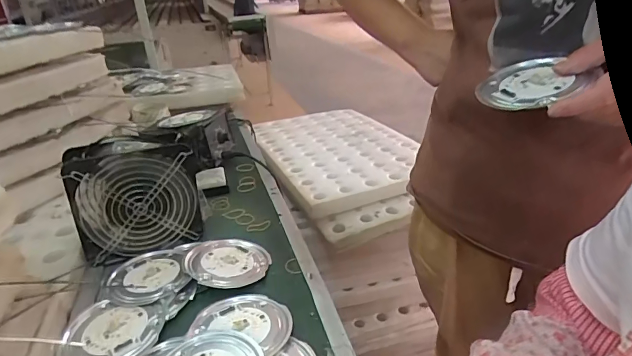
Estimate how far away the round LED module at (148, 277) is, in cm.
50.9
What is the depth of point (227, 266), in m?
0.518
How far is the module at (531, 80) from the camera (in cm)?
40.8
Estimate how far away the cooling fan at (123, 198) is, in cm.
55.2
